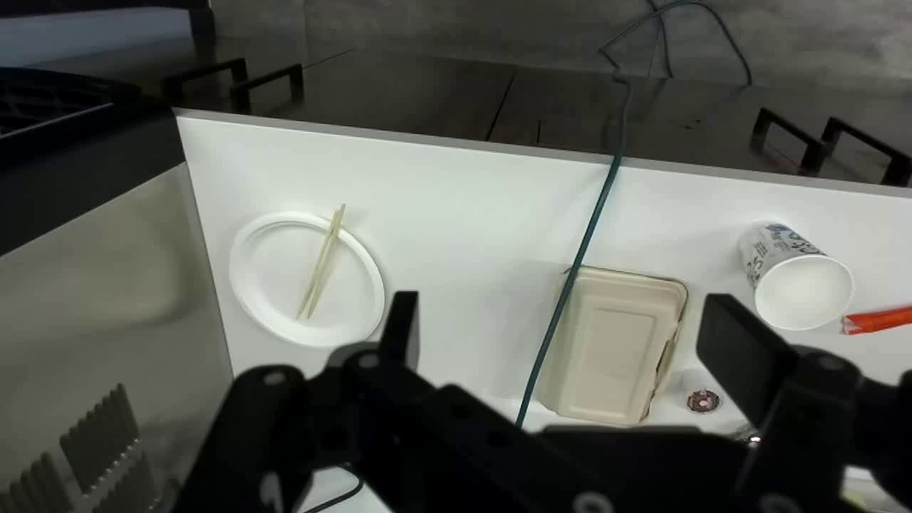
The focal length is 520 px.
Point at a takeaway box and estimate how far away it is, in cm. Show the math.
Location: (613, 342)
Edges: (557, 330), (670, 362)
Size in pixels = sqrt((670 - 557)^2 + (362 - 330)^2) = 117 px
True size: about 14.6 cm
Depth = focal length * true size / size in pixels = 520 * 14.6 / 117 = 64.9 cm
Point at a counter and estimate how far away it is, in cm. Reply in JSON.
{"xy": [456, 214], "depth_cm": 65.7}
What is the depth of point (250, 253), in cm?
72.7
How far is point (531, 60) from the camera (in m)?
1.323
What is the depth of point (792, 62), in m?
1.236
